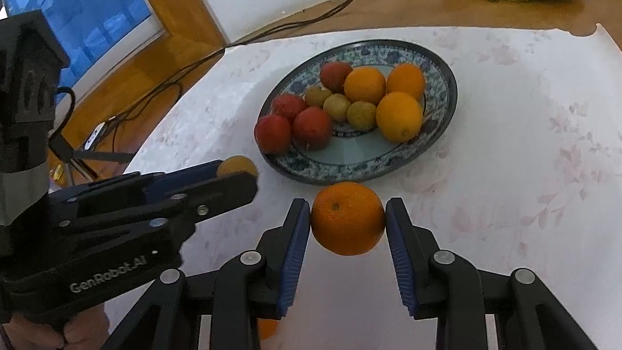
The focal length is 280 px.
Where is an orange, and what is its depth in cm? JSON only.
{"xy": [347, 211], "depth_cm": 11.4}
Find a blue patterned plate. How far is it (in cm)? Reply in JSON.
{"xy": [354, 156], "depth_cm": 20.5}
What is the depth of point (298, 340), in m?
0.129
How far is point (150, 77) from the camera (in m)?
0.473
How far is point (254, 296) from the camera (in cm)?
6.5
